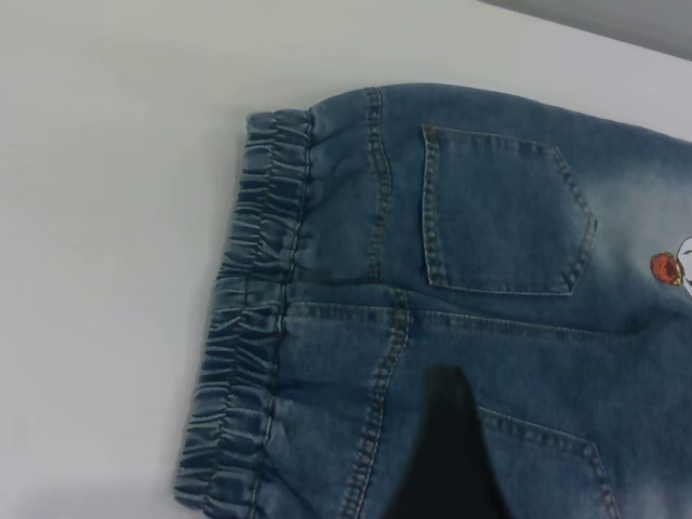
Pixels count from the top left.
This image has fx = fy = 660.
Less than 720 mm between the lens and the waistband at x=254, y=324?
yes
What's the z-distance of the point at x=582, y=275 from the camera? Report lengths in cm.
roughly 46.4 cm
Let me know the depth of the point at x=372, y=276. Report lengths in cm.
roughly 40.6 cm
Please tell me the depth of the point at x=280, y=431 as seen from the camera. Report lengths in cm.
roughly 36.3 cm
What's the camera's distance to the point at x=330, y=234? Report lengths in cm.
roughly 40.9 cm
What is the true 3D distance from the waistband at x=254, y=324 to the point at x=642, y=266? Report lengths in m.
roughly 0.287 m
